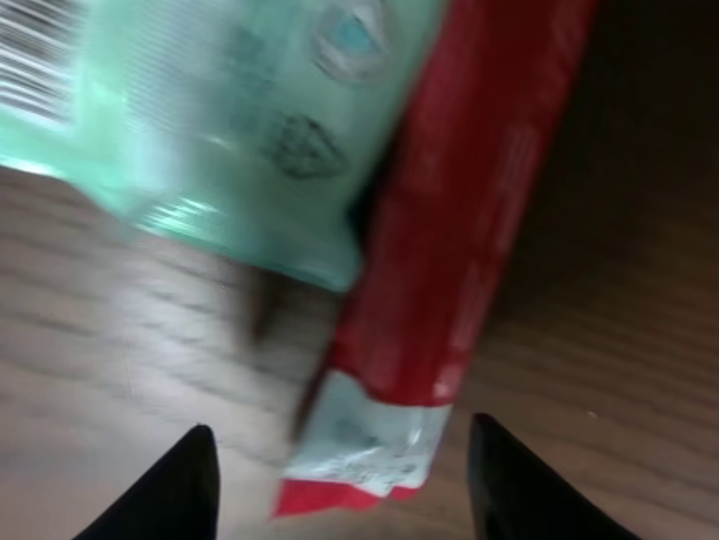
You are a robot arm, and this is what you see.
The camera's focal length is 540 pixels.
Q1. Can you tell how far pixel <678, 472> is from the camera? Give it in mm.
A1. 133

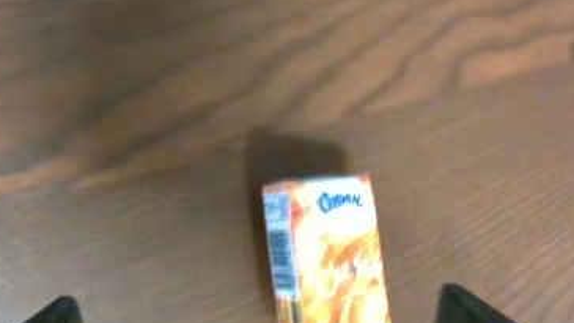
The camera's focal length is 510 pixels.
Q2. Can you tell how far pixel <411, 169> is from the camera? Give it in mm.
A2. 291

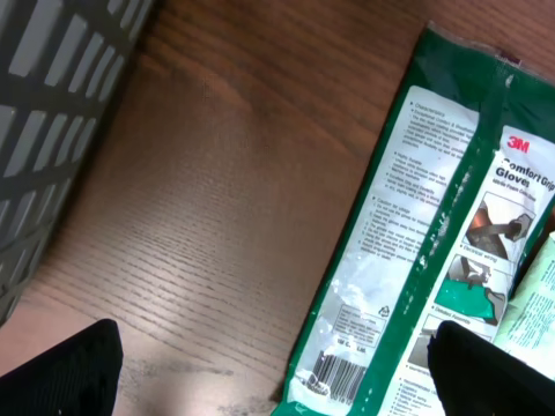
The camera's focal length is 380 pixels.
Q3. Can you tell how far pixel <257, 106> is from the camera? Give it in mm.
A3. 256

